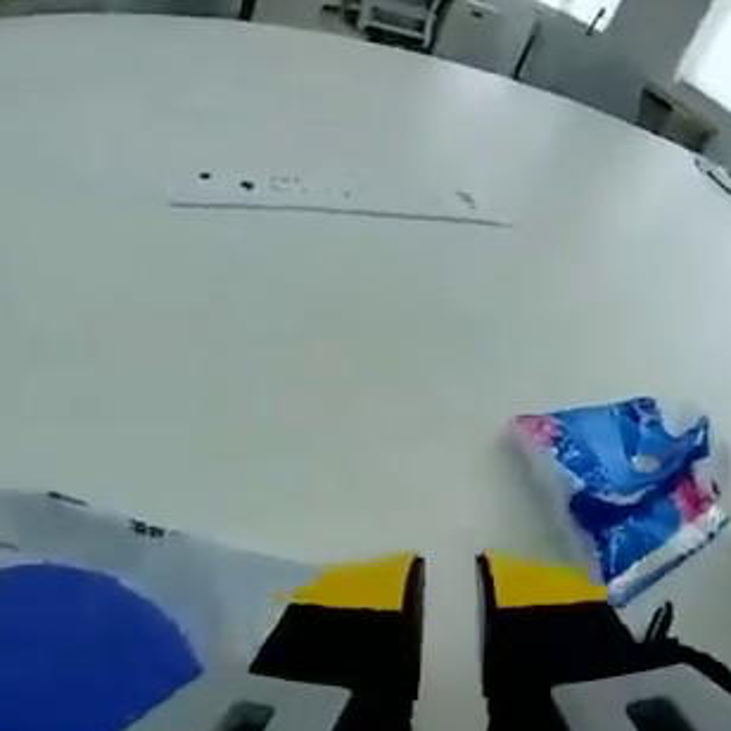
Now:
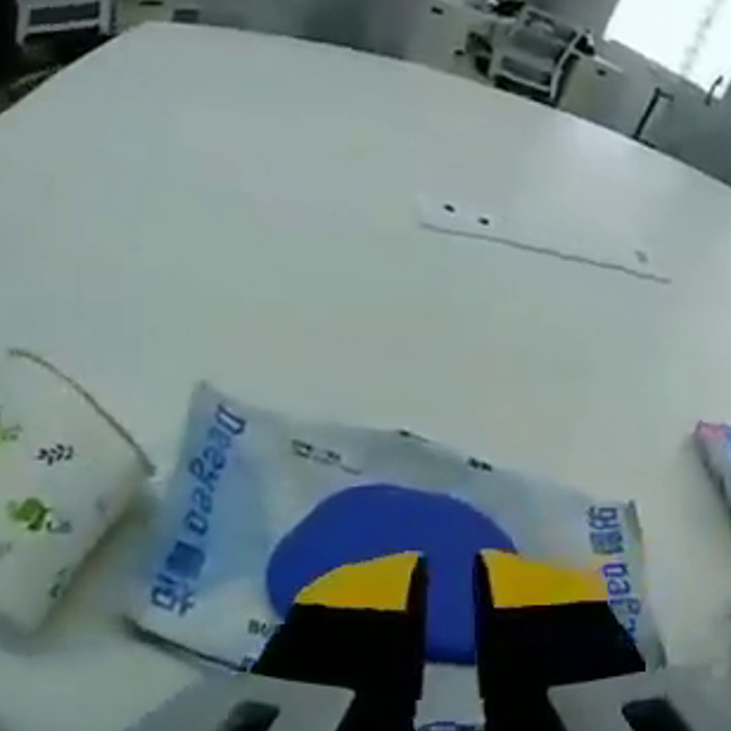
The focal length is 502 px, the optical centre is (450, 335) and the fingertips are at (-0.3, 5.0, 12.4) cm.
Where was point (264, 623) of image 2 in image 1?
out of view
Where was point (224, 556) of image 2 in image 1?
out of view
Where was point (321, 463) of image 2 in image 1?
out of view
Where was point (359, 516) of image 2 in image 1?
[15, 600]
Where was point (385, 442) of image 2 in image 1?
[38, 508]
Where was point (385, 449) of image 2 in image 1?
[39, 518]
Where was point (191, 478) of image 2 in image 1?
out of view
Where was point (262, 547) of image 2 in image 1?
out of view
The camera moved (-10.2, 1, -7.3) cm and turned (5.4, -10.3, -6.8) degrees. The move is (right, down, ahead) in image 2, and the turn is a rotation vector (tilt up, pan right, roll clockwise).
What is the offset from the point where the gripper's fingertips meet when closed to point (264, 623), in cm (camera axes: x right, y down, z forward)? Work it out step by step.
Same point in image 1: out of view, so can't triangulate
Depth ≈ 14.5 cm
Right of the camera ≈ -6.5 cm
Down from the camera ≈ 10.0 cm
From the fingertips = (right, down, depth) - fingertips = (-6.5, 10.0, 14.5) - (-0.3, 5.0, 12.4) = (-6.2, 5.0, 2.1) cm
Would the fingertips close on that exact spot? no
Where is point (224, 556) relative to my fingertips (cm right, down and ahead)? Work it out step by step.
Same point in image 1: out of view, so can't triangulate
Depth ≈ 15.6 cm
Right of the camera ≈ -8.2 cm
Down from the camera ≈ 8.0 cm
From the fingertips = (right, down, depth) - fingertips = (-8.2, 8.0, 15.6) - (-0.3, 5.0, 12.4) = (-7.9, 3.0, 3.2) cm
Would the fingertips close on that exact spot? no
